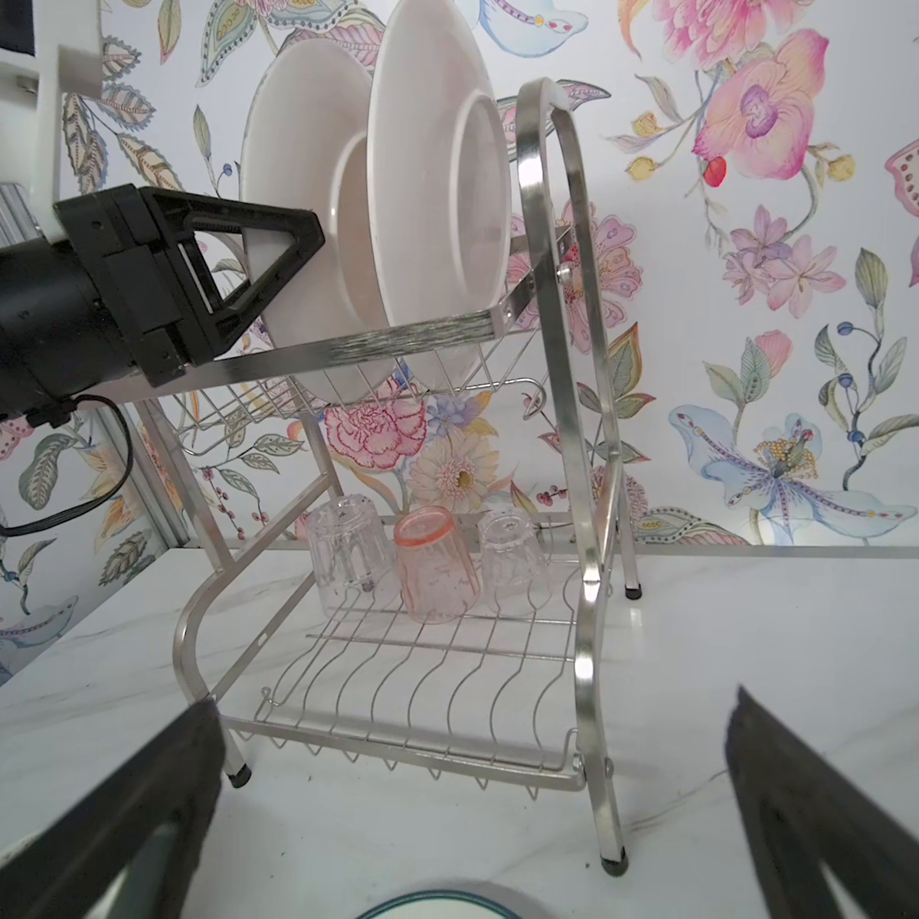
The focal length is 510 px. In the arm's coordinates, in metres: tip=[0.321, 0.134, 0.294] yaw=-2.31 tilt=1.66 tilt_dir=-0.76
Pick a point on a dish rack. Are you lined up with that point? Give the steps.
Dish rack: pixel (475, 697)
Where the gripper would land if lowered straight down: below the image
Error right in the image ≈ -0.054 m
Error up in the image ≈ 0.271 m
Image right, in the arm's axes = (cos(yaw), sin(yaw)) = (cos(-2.31), sin(-2.31)) = (-0.674, -0.739)
Image up, in the arm's axes = (-sin(yaw), cos(yaw)) = (0.739, -0.674)
Move = error right × image right + error up × image up = -0.054 × (-0.674, -0.739) + 0.271 × (0.739, -0.674) = (0.237, -0.143) m
New position = tip + move = (0.321, 0.134) + (0.237, -0.143) = (0.558, -0.009) m
Length of the move = √(0.237² + (-0.143)²) = 0.277 m
Lined up (within 0.02 m)? 0.277 ≥ 0.02, so no
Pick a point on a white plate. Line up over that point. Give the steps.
White plate: pixel (435, 129)
Where the gripper would land if lowered straight down: below the image
Error right in the image ≈ 0.016 m
Error up in the image ≈ 0.197 m
Image right, in the arm's axes = (cos(yaw), sin(yaw)) = (cos(-2.31), sin(-2.31)) = (-0.674, -0.739)
Image up, in the arm's axes = (-sin(yaw), cos(yaw)) = (0.739, -0.674)
Move = error right × image right + error up × image up = 0.016 × (-0.674, -0.739) + 0.197 × (0.739, -0.674) = (0.135, -0.145) m
New position = tip + move = (0.321, 0.134) + (0.135, -0.145) = (0.456, -0.011) m
Length of the move = √(0.135² + (-0.145)²) = 0.198 m
Lined up before the move (within 0.02 m)? 0.198 ≥ 0.02, so no
